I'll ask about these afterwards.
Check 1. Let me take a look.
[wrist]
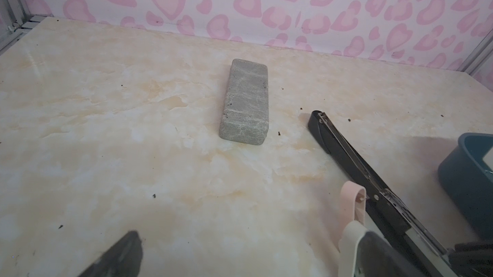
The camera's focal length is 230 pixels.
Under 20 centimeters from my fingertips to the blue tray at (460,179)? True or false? false
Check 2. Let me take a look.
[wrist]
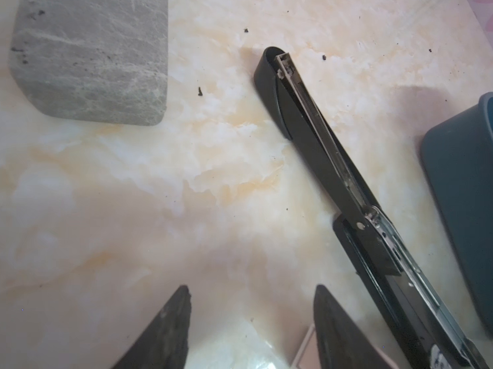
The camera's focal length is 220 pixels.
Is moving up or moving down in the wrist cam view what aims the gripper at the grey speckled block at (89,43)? Up, in the image.
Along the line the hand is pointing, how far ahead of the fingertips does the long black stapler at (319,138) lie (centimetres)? Roughly 9.5 centimeters ahead of the tips.
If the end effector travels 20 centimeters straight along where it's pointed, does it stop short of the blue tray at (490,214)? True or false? false
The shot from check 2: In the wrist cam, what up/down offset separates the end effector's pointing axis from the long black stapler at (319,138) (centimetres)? Roughly 3.5 centimeters up.
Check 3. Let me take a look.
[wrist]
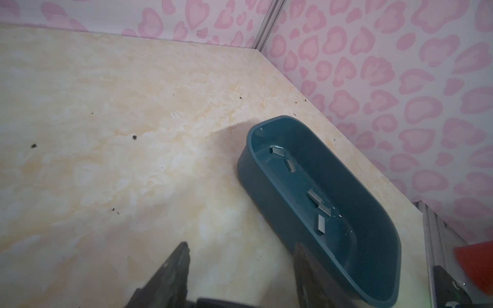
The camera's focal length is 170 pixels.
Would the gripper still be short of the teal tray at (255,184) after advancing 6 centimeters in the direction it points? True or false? true
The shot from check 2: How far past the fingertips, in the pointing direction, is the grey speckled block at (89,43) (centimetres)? I'd say 6.4 centimeters.
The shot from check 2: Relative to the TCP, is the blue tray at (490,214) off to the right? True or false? true
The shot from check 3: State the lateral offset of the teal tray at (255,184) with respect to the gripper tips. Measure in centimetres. 2.3 centimeters right to line up with the teal tray at (255,184).
